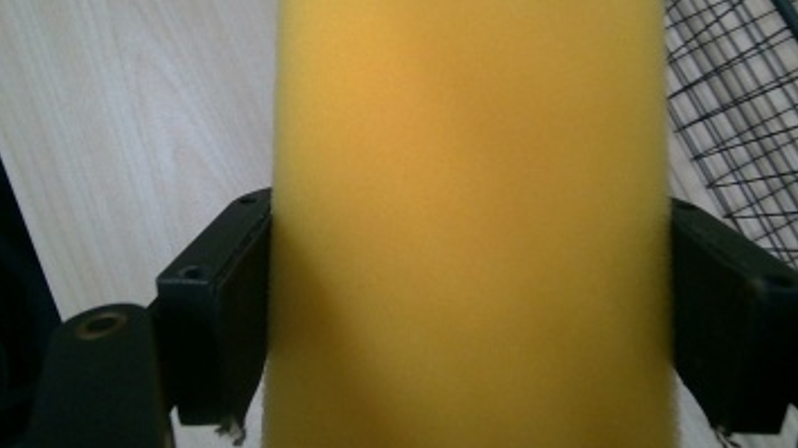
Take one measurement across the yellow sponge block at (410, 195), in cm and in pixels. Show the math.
True size ≈ 6.4 cm
Edge pixels: (273, 195), (666, 195)
Size in pixels = 666 − 273 = 393 px
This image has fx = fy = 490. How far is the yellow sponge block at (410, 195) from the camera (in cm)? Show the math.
Distance = focal length × true size / size in pixels = 490 × 6.4 / 393 = 8.0 cm
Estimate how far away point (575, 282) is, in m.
0.078
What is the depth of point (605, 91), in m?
0.080
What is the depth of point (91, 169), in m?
0.204
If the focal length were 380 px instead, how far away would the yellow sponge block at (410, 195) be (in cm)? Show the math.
Distance = focal length × true size / size in pixels = 380 × 6.4 / 393 = 6.2 cm
